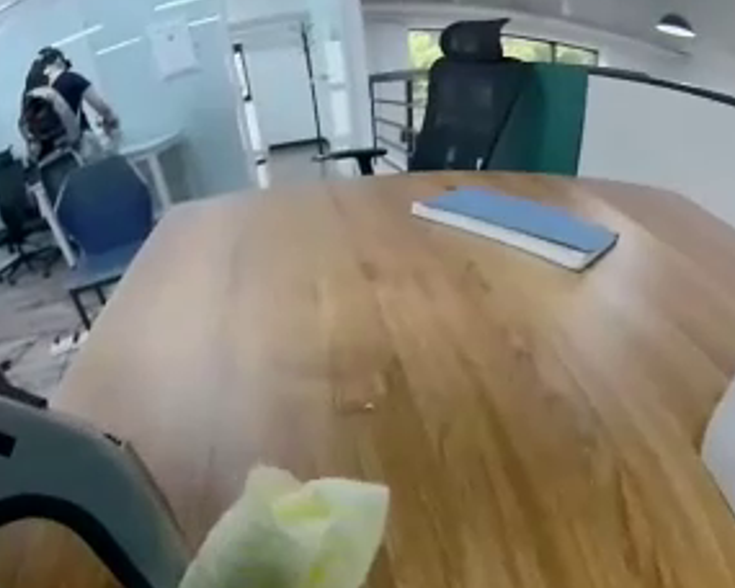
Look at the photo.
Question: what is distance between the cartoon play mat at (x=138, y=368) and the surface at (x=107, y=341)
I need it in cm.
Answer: I can't tell, because I don't see any cartoon play mat.

Question: which one is more distant the cloth or the surface at (x=109, y=194)
Answer: the surface at (x=109, y=194)

